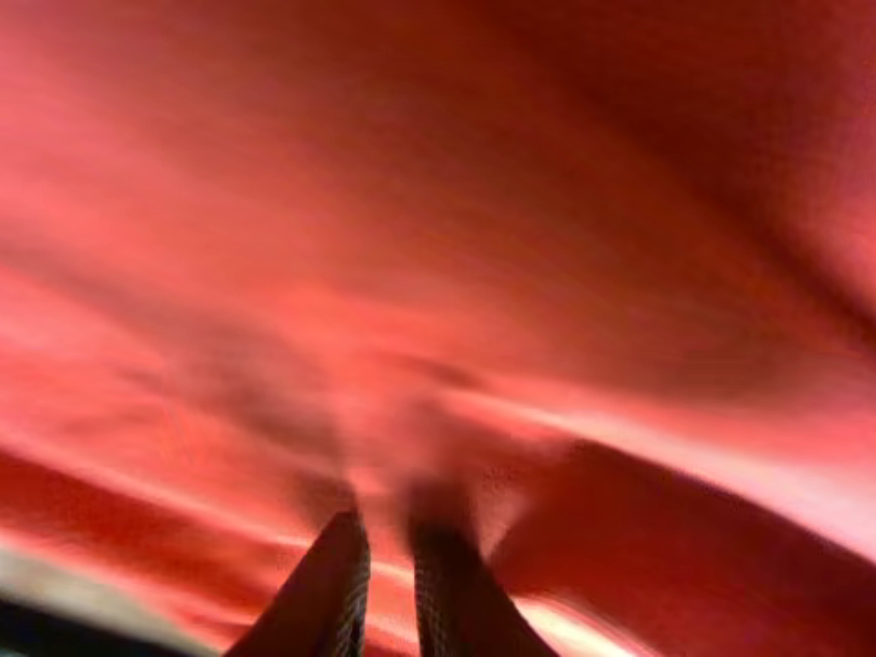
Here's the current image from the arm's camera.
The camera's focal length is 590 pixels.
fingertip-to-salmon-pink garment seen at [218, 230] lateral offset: left: 17 mm
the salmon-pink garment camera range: 61 mm
